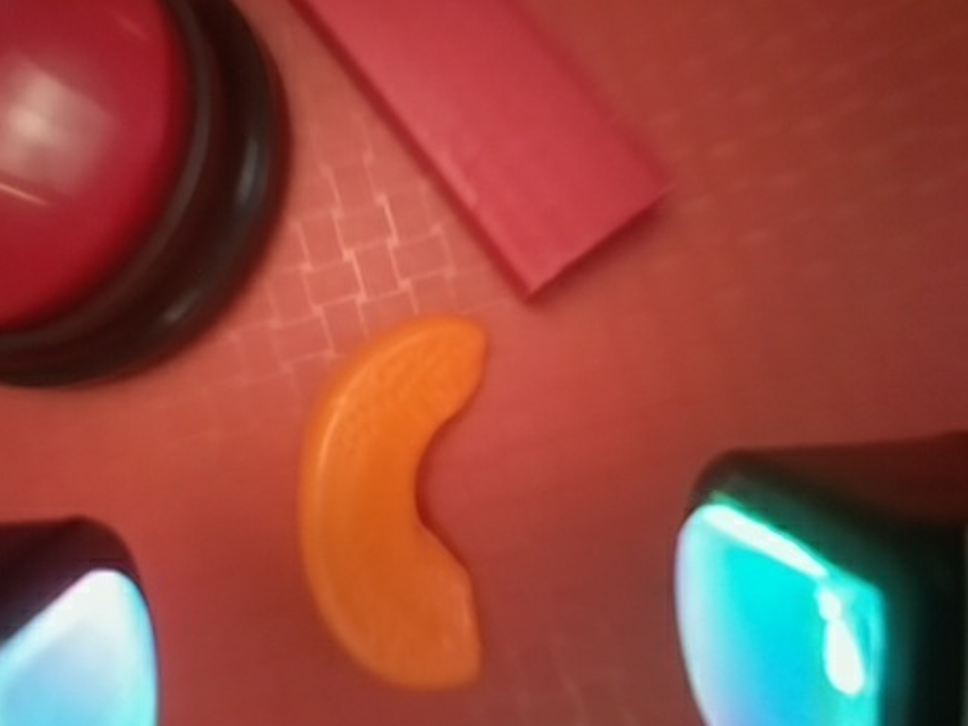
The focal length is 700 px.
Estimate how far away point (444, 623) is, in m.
0.12
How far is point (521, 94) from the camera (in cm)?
11.4
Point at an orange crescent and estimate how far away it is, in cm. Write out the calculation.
Position in the image: (385, 504)
Endpoints: (387, 679), (394, 327)
Span in pixels = sqrt((394 - 387)**2 + (679 - 327)**2) = 352 px
Real span ~ 5.8 cm
Distance from the camera = focal length * real span / span in pixels = 700 * 5.8 / 352 = 11.5 cm
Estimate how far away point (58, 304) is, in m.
0.11
